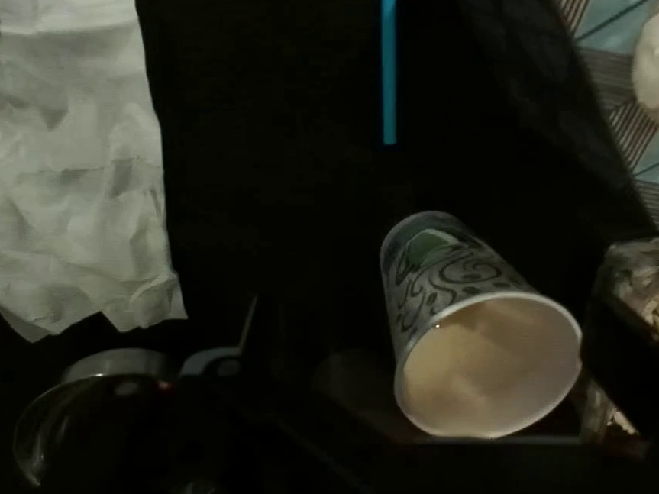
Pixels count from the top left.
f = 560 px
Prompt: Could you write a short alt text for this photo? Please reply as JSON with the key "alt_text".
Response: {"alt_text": "A patterned paper cup on a black surface, with crumpled pale material on the left and a thin blue strip at the top."}

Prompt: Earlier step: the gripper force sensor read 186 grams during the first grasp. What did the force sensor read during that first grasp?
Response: It read 186 grams during the first grasp.

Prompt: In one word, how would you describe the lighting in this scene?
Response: Dim

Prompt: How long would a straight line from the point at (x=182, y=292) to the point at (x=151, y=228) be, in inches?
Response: 2.2 inches

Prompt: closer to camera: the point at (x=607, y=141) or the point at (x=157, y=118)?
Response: The point at (x=607, y=141)

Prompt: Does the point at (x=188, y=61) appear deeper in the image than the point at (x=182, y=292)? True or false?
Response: False

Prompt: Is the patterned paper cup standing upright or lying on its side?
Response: lying on its side

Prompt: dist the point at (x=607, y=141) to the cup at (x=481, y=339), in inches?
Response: 5.1 inches

